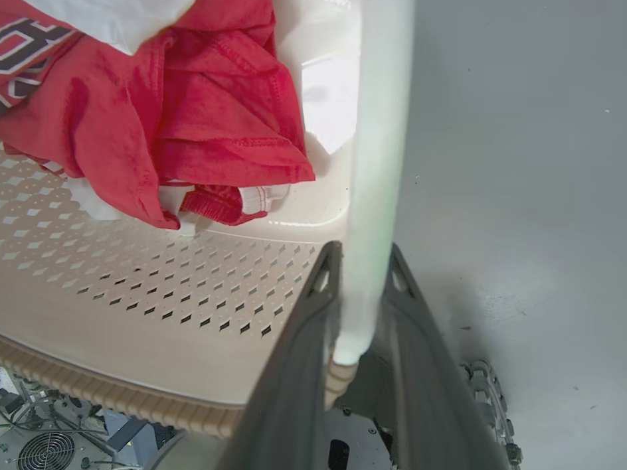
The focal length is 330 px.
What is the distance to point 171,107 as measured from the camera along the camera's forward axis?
0.219m

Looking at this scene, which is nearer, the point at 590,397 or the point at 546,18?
the point at 546,18

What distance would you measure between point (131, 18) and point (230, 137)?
8.0 centimetres

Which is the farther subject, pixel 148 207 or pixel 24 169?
pixel 24 169

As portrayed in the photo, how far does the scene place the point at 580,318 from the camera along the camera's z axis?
13.42 inches

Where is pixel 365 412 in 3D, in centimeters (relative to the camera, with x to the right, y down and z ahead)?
(5.1, 17.6, 31.9)

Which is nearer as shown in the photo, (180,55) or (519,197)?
(180,55)

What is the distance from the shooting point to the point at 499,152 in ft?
1.069

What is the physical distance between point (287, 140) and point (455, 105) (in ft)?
0.682

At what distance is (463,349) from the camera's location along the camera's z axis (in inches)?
16.13

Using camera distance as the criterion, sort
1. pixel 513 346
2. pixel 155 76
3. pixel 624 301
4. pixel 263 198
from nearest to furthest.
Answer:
pixel 155 76 < pixel 263 198 < pixel 624 301 < pixel 513 346

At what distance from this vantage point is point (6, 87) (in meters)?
0.211

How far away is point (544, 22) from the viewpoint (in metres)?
0.276

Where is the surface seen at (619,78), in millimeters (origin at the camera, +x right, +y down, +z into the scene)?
(290, -150, 266)

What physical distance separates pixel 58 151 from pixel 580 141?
0.439m

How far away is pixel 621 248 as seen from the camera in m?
0.305

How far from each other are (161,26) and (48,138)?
0.104 metres

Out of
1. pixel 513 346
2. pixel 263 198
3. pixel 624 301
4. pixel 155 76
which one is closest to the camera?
pixel 155 76

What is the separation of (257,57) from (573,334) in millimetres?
439

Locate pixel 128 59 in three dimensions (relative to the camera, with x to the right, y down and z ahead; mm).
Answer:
(-106, -102, 196)

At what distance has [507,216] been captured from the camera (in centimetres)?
34.1

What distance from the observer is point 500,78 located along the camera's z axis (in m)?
0.305

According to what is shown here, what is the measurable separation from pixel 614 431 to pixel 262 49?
588 millimetres
